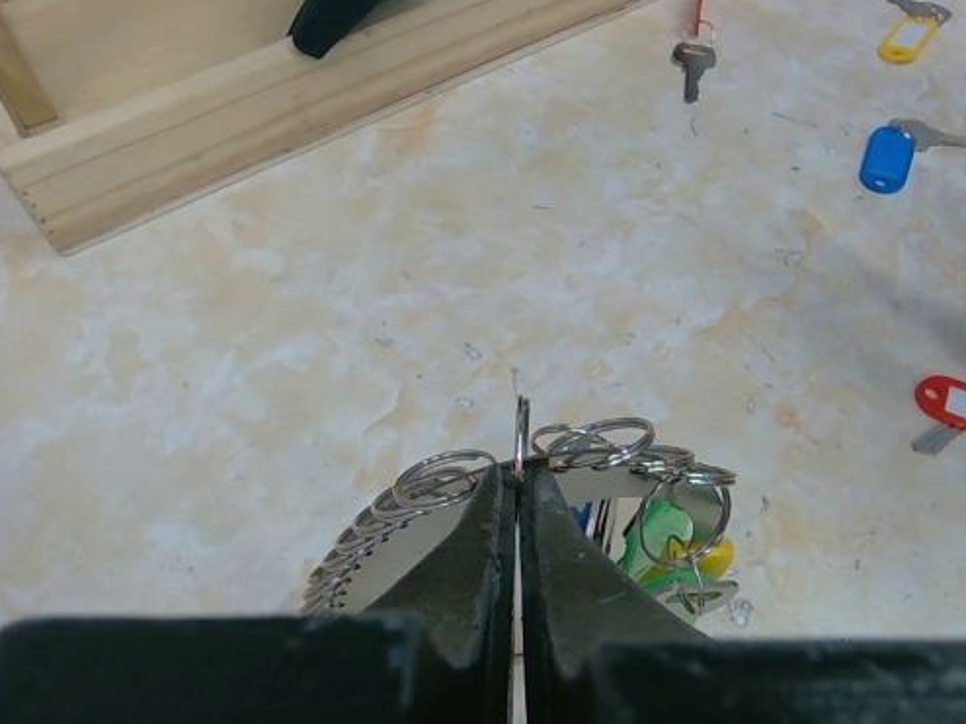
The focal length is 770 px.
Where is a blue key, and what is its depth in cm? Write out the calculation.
Pixel: (890, 149)
Edge pixels: (864, 153), (911, 168)
Span in pixels = √((911 - 864)² + (168 - 153)²) = 49 px
True span ≈ 2.4 cm
Depth = focal length · true span / span in pixels = 770 · 2.4 / 49 = 37.7 cm
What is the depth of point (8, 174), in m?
0.31
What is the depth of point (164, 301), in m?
0.34
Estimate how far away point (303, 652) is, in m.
0.03
